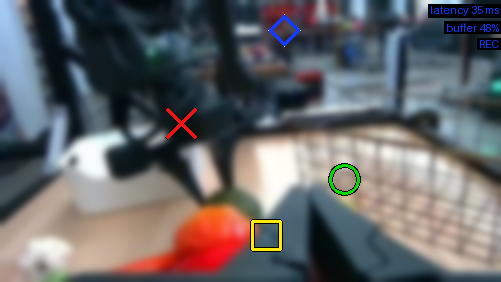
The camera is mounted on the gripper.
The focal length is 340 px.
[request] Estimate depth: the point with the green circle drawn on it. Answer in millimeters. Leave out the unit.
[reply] 530
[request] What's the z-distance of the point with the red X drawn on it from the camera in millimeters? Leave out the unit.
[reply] 344
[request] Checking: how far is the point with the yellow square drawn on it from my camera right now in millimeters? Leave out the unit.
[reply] 70
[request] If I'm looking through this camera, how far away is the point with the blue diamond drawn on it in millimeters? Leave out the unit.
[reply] 4522
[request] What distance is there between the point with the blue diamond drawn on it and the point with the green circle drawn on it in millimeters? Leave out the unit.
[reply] 4295
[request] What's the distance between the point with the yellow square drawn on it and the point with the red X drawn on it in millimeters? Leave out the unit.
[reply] 285
